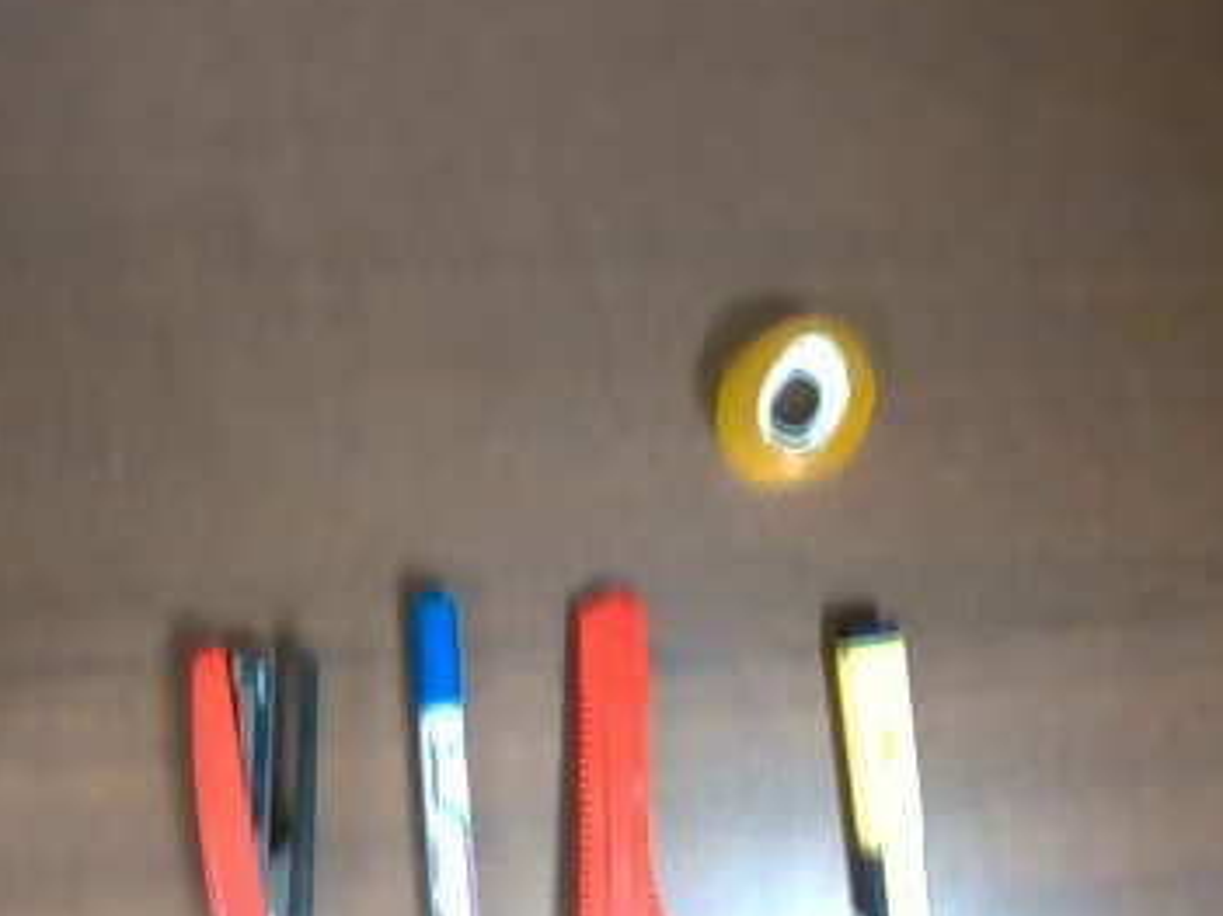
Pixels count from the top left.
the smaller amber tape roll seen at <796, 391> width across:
2.4 inches
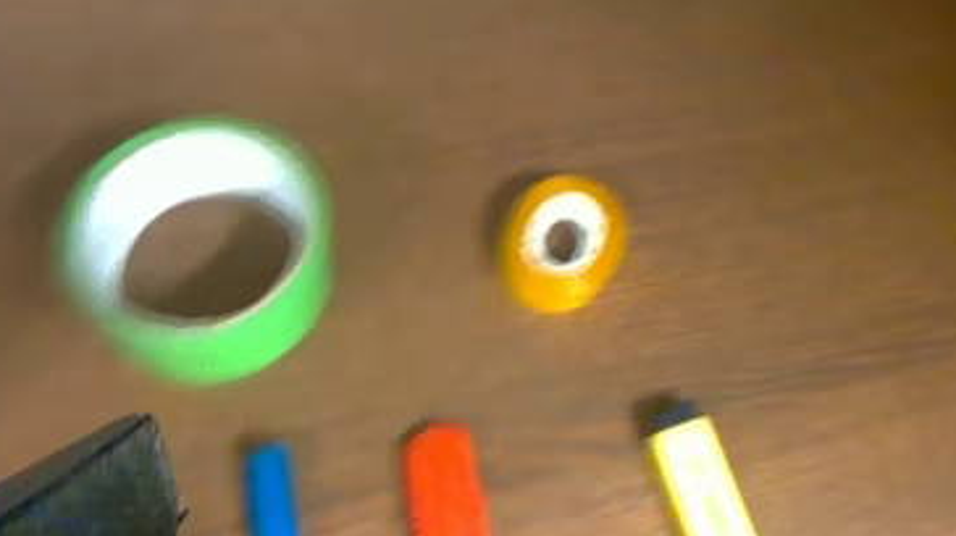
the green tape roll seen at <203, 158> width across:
3.5 inches
